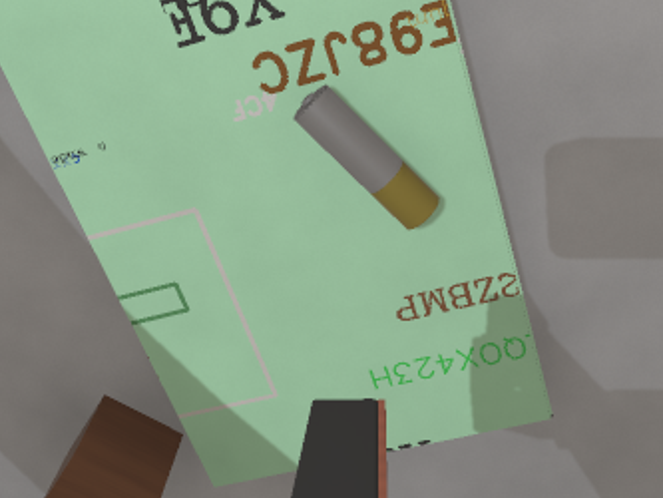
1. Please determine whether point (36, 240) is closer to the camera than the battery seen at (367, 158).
nope
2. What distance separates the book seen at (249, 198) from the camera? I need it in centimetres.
26.9
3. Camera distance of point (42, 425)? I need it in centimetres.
33.9
